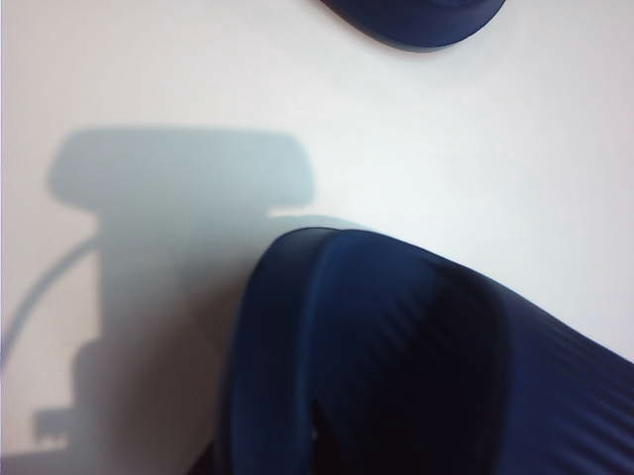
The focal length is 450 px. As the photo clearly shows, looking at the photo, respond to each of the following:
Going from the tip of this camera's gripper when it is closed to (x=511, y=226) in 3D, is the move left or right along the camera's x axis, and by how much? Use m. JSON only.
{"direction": "right", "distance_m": 0.084}

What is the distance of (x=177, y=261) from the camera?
147 mm

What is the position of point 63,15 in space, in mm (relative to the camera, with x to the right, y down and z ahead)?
(-87, -74, 151)

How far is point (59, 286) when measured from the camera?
0.138m

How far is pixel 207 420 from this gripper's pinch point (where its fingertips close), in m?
0.057

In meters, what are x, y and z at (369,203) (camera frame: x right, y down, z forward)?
(0.017, -0.012, 0.166)

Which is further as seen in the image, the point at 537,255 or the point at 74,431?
the point at 537,255

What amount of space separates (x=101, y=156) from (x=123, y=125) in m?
0.013

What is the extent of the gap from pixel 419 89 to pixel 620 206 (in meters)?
0.100

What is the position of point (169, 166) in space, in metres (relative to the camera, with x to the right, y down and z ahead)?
(-0.051, -0.023, 0.151)

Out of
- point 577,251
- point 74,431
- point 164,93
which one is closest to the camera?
point 74,431

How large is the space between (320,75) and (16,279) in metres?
0.122

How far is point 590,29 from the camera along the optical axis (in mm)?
204

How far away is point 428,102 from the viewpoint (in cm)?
17.9

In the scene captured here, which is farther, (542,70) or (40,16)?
(542,70)

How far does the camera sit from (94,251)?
0.465ft

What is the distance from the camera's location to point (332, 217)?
0.531ft

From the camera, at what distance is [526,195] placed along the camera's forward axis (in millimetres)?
182

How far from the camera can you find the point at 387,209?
167 mm

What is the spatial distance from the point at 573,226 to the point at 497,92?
63 millimetres

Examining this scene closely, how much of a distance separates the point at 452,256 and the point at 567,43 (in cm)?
11.4

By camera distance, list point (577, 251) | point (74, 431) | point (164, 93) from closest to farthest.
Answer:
1. point (74, 431)
2. point (164, 93)
3. point (577, 251)

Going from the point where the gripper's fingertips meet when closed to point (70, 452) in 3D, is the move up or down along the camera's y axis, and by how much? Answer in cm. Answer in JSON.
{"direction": "down", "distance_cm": 2.6}

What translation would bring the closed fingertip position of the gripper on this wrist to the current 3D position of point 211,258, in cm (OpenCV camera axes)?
(-2.8, -3.0, 5.4)

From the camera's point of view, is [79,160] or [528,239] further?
[528,239]

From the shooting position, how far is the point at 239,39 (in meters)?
0.164
